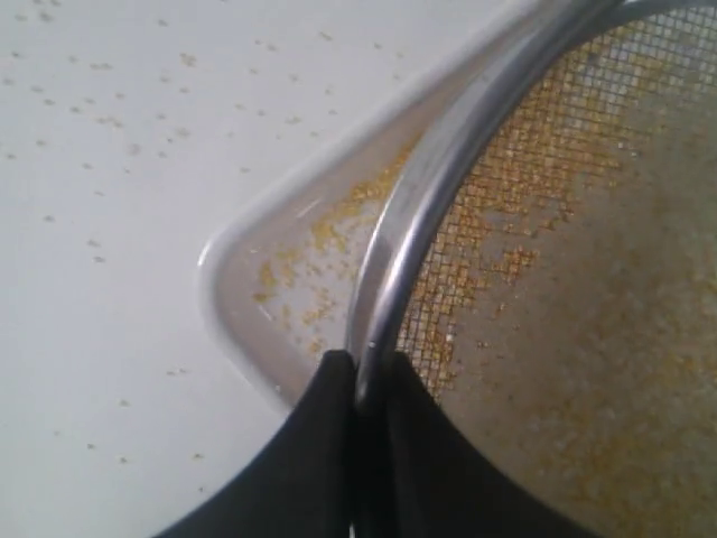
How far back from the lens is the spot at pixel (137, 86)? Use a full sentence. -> The z-distance from the camera to the spot at pixel (137, 86) is 17.7 cm.
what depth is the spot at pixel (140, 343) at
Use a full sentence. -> The distance between the camera and the spot at pixel (140, 343) comes out to 18.4 cm.
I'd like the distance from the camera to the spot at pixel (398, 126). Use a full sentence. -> The range from the camera to the spot at pixel (398, 126) is 18.5 cm.
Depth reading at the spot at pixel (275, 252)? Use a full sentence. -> The picture puts the spot at pixel (275, 252) at a depth of 18.6 cm.
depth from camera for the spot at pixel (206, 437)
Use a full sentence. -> The camera depth at the spot at pixel (206, 437) is 19.0 cm.
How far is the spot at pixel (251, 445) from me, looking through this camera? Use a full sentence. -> The range from the camera to the spot at pixel (251, 445) is 19.2 cm.
